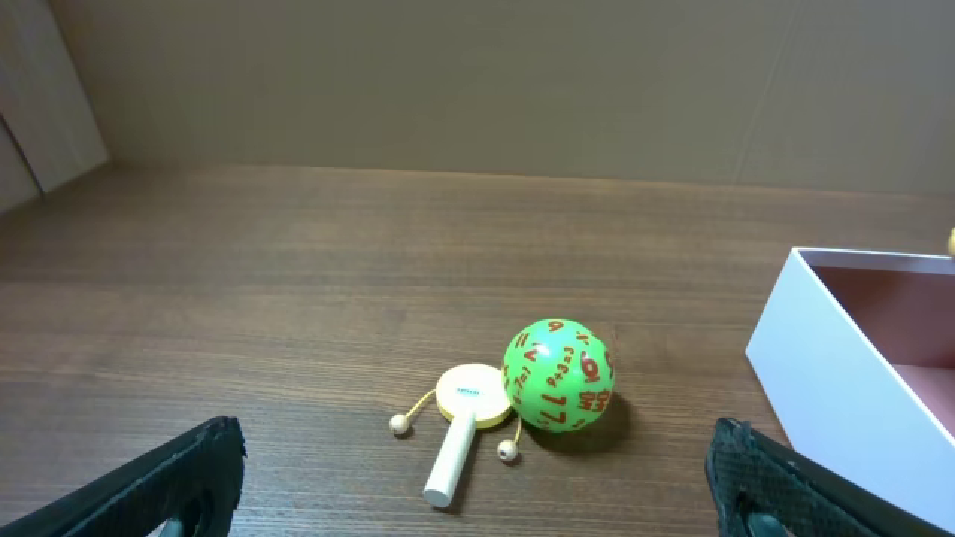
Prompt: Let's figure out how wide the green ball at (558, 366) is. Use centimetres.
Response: Probably around 6.2 centimetres.

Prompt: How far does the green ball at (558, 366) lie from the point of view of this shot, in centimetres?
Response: Estimated at 26.2 centimetres.

